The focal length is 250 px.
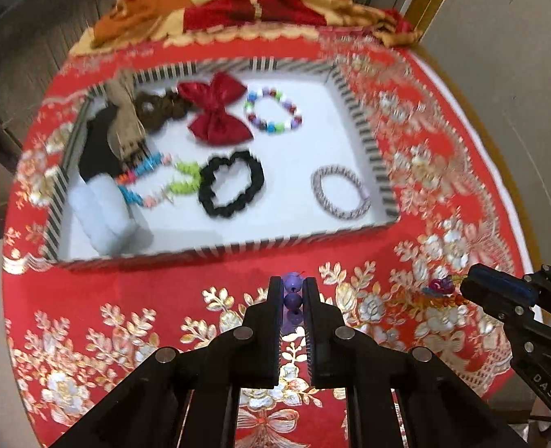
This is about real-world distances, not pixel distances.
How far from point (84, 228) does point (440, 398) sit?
0.792ft

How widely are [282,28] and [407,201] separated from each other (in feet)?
1.246

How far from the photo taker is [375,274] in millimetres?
226

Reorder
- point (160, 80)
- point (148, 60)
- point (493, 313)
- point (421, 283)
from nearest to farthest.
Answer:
point (493, 313), point (421, 283), point (160, 80), point (148, 60)

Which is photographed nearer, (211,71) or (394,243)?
(394,243)

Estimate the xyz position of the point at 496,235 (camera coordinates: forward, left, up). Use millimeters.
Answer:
(265, -325, -17)

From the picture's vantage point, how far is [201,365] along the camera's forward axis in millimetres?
69

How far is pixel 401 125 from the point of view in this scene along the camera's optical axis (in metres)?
0.307

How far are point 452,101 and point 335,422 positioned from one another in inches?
21.62

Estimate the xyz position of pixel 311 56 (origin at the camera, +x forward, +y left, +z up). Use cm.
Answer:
(34.1, -5.4, 27.3)

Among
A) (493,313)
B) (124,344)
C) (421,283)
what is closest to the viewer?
(493,313)

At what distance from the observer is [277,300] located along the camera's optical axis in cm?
10.2

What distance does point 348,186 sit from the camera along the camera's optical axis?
0.827 feet

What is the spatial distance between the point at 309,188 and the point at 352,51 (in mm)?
325

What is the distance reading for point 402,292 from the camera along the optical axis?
0.730ft

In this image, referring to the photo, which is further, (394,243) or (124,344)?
(394,243)

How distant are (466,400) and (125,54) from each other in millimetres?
541

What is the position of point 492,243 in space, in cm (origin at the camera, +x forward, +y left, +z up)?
(25.9, -30.8, -2.8)

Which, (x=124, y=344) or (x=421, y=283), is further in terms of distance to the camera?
(x=421, y=283)

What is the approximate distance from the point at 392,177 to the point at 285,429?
0.290m

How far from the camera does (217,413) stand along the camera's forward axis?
1.92 inches

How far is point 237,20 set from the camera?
34.7 cm

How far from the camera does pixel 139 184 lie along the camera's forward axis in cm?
22.5
